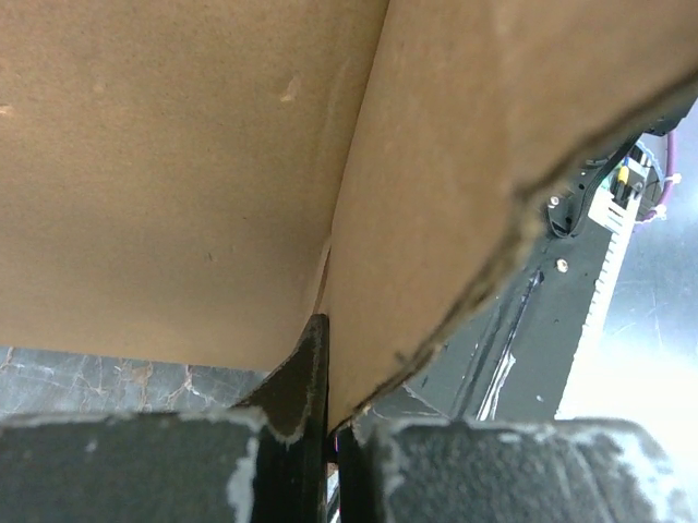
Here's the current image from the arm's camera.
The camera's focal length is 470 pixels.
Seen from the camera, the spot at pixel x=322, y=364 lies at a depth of 102 mm.
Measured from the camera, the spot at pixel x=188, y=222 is 150 mm away.
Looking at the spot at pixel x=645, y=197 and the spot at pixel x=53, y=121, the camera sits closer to the spot at pixel x=53, y=121.
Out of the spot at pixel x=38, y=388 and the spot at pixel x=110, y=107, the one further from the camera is the spot at pixel x=38, y=388.
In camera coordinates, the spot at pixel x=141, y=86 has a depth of 109 mm.
